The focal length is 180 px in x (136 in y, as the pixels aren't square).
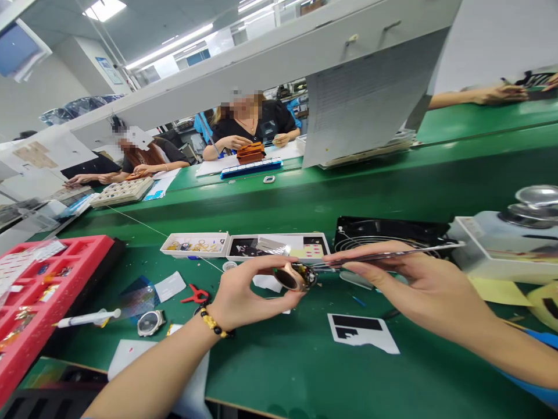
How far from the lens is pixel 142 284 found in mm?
358

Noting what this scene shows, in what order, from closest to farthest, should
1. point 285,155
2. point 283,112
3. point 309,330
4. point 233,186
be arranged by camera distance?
point 309,330 < point 233,186 < point 285,155 < point 283,112

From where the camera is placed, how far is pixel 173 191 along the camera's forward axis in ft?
2.486

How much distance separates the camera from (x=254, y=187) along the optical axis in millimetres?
686

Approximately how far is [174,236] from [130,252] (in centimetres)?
17.4

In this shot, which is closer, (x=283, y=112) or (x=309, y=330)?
(x=309, y=330)

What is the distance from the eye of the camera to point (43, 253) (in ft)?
0.956

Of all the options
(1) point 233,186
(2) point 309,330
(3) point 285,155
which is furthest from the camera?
(3) point 285,155

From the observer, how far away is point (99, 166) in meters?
1.002

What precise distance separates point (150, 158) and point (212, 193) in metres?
0.728

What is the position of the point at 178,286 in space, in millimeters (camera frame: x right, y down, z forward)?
(-213, 226, 352)

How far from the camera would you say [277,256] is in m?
0.246

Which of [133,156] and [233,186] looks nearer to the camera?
[233,186]

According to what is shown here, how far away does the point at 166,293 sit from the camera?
338 millimetres

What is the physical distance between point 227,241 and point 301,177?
1.392 ft

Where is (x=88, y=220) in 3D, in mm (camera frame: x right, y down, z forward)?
(-1009, 79, 711)

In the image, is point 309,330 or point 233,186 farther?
point 233,186

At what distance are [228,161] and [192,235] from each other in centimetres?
65.8

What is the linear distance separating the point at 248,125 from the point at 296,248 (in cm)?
92.7

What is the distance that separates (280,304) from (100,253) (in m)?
0.429

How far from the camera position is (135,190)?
72.2 centimetres

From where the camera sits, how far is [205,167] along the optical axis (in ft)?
2.986

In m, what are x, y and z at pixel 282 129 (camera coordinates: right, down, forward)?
(0.012, -0.595, 1.074)
